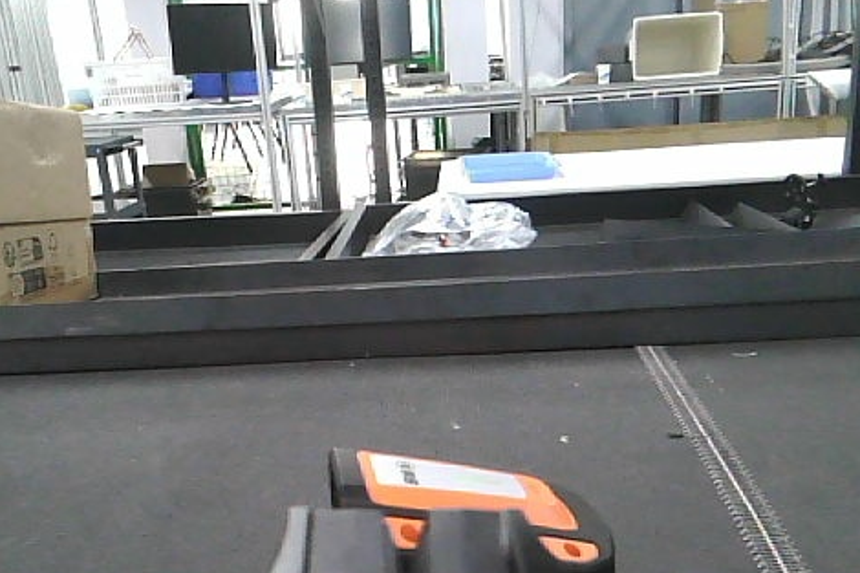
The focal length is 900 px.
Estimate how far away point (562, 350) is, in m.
0.919
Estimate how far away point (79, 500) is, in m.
0.693
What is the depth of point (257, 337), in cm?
94.0
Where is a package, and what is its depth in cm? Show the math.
Location: (440, 222)
Edge pixels: (385, 227), (527, 218)
Apparent span = sqrt((527 - 385)^2 + (227 - 218)^2) = 142 px
Physical span ≈ 26.0 cm
Depth = focal length * physical span / apparent span = 900 * 26.0 / 142 = 164.8 cm
